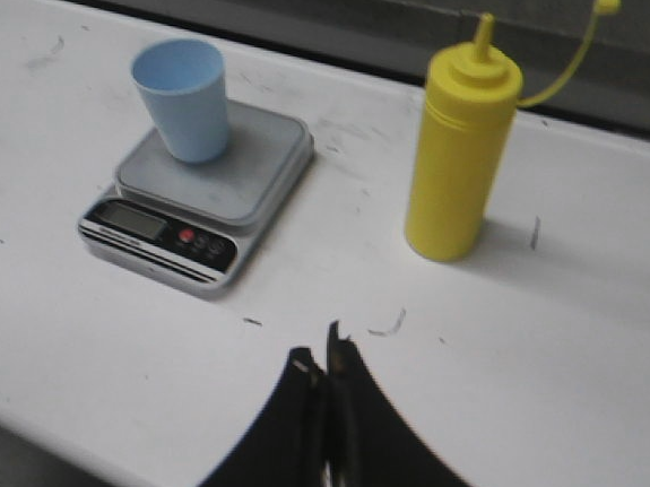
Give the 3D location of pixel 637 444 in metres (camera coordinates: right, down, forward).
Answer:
(0.214, 0.138, 0.391)

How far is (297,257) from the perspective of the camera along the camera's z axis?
0.486 meters

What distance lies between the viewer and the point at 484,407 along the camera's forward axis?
406 millimetres

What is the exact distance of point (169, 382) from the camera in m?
0.412

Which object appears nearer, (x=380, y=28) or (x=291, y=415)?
(x=291, y=415)

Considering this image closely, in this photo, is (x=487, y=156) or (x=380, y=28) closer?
(x=487, y=156)

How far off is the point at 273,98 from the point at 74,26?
11.98 inches

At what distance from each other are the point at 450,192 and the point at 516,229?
0.406 feet

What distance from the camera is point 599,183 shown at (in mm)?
551

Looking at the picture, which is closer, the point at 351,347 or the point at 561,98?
the point at 351,347

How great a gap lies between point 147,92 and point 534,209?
1.180 feet

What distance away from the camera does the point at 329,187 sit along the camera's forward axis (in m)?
0.539

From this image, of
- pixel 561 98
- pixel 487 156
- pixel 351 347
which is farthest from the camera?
pixel 561 98

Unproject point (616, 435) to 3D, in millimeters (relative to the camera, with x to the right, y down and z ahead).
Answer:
(202, 133, 395)

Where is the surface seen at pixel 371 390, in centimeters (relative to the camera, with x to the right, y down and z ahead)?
(0.8, 2.4, 9.2)

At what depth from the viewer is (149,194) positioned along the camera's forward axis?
0.483 meters

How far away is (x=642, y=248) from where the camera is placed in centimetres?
50.2

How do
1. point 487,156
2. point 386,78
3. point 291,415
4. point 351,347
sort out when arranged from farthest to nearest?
1. point 386,78
2. point 487,156
3. point 351,347
4. point 291,415

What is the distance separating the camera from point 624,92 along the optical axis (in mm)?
564

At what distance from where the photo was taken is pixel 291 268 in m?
0.478

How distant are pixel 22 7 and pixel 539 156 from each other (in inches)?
27.10

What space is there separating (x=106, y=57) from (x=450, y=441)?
58.3cm

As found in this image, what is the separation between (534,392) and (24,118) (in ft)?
1.874
